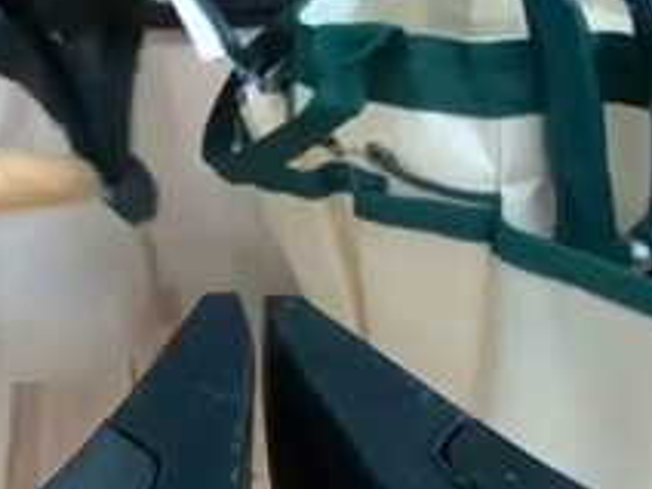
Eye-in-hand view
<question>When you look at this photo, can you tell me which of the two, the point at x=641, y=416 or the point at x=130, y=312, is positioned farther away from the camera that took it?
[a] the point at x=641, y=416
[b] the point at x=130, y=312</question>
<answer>b</answer>
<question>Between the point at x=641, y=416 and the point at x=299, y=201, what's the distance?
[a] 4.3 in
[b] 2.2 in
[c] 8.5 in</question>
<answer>a</answer>
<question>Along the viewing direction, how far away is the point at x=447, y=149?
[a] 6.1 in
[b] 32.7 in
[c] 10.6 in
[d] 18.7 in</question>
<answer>c</answer>
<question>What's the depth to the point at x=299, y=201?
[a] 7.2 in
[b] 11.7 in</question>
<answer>b</answer>
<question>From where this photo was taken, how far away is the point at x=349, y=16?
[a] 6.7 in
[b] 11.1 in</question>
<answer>b</answer>
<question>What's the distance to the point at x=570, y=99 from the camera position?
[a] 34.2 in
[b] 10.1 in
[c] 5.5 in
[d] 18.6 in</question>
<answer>b</answer>
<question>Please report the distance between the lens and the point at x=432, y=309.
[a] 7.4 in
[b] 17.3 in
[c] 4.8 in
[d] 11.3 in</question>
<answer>d</answer>
